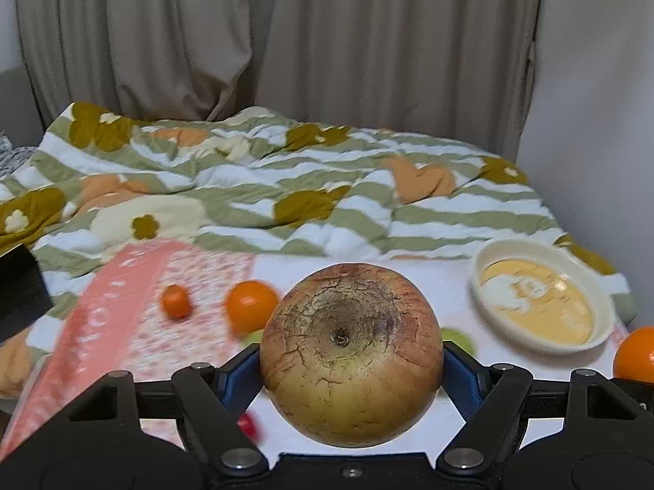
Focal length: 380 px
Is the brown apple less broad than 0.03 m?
no
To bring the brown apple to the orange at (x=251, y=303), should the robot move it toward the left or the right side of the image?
left
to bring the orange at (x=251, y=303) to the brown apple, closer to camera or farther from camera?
closer
